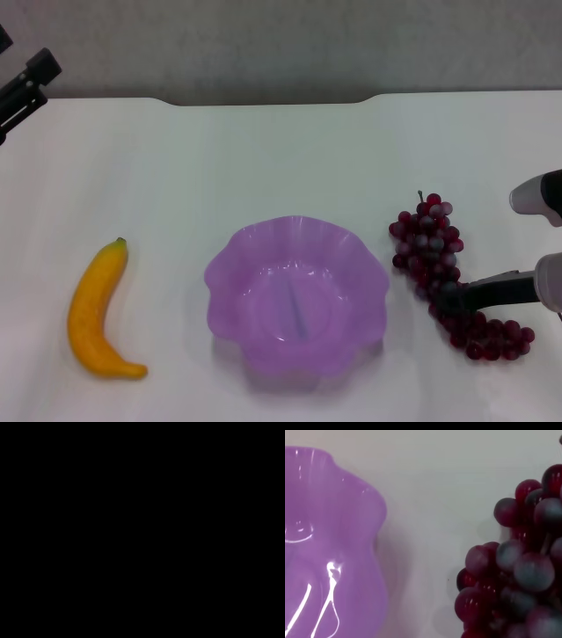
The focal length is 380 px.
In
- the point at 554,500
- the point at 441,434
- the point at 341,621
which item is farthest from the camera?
the point at 441,434

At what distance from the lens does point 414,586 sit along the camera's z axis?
0.260 meters

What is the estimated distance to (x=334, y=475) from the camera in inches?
10.80

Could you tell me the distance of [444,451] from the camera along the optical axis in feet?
1.073

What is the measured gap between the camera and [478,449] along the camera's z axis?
31.9cm

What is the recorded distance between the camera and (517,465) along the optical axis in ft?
0.980

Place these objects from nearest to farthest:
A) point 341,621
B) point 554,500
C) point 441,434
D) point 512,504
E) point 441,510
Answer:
point 554,500 → point 512,504 → point 341,621 → point 441,510 → point 441,434

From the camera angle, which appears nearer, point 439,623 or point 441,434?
point 439,623

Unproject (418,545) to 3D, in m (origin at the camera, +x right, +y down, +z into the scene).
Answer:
(-0.004, 0.008, 0.279)

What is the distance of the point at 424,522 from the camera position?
0.289 metres

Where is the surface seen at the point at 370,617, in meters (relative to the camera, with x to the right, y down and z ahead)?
(-0.030, 0.049, 0.223)

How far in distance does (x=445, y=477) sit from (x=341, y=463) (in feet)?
0.337

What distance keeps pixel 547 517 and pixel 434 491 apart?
4.98 inches

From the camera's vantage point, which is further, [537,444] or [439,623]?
[537,444]

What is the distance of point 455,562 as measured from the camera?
0.263m

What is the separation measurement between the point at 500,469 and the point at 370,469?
115mm

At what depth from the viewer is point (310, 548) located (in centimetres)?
30.0

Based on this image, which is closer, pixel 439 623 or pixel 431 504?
pixel 439 623

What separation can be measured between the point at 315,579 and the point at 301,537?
0.043 meters

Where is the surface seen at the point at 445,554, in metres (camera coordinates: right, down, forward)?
(0.016, 0.015, 0.269)

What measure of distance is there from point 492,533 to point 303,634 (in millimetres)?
148

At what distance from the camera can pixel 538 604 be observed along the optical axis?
7.26 inches

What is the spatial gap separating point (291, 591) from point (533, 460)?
209mm
